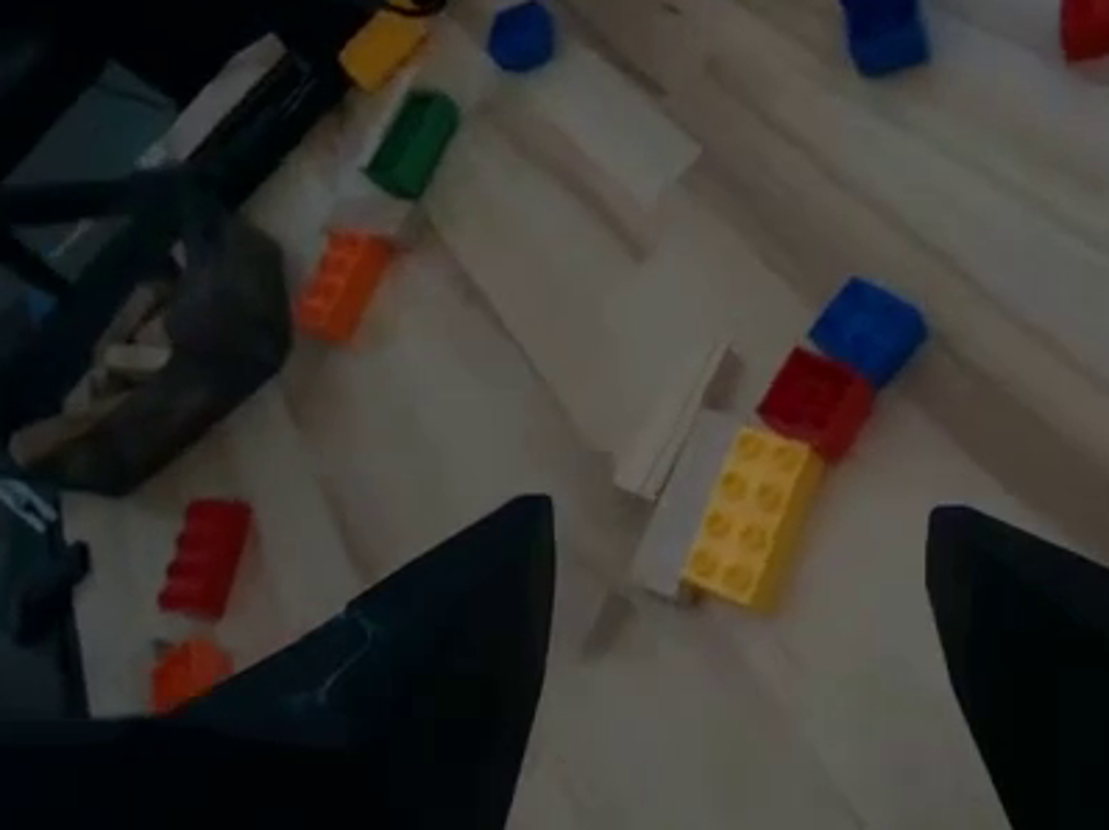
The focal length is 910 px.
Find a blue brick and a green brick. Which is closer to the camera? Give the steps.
Blue brick: pixel (870, 330), depth ≈ 34.5 cm
Green brick: pixel (408, 160), depth ≈ 54.5 cm
Depths: 34.5 < 54.5
Closer to the camera: blue brick
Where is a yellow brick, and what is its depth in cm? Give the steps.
Position in the image: (748, 536)
Opposite edges: (727, 597), (780, 438)
Apparent span = √((780 − 727)² + (597 − 438)²) = 168 px
Real span ≈ 6.2 cm
Distance from the camera = focal length × real span ÷ apparent span = 910 × 6.2 ÷ 168 = 33.6 cm
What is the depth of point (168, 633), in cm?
50.9
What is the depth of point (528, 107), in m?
0.540
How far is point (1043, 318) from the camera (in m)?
0.335
